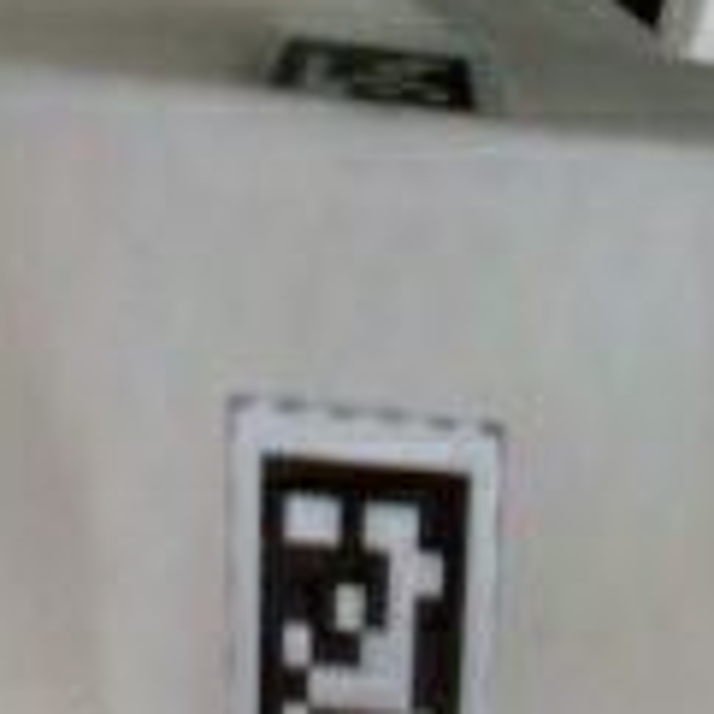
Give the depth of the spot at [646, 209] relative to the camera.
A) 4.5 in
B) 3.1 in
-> B) 3.1 in
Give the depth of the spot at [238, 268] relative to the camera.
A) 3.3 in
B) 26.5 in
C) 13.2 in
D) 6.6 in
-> A) 3.3 in
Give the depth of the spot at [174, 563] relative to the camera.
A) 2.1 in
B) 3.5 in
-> B) 3.5 in
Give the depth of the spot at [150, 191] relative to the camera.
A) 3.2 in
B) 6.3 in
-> A) 3.2 in
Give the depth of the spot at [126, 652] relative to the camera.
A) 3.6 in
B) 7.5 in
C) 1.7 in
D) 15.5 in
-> A) 3.6 in
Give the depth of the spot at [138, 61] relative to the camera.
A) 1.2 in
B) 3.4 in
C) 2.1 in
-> B) 3.4 in
